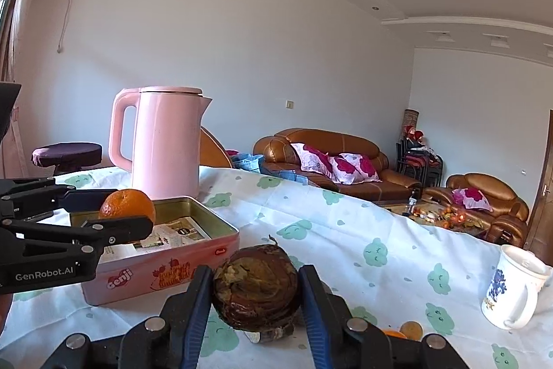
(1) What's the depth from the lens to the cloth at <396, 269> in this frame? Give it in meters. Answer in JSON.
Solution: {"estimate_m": 0.376}
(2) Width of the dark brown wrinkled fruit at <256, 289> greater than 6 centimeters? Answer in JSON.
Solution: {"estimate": false}
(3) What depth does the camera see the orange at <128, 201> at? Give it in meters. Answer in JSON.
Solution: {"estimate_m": 0.189}
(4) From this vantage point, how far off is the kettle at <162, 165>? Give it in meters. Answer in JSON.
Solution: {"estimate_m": 0.469}
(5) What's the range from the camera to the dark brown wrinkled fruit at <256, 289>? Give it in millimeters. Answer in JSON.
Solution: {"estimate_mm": 101}
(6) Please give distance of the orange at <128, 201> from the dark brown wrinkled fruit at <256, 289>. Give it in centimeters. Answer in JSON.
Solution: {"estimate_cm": 13.3}
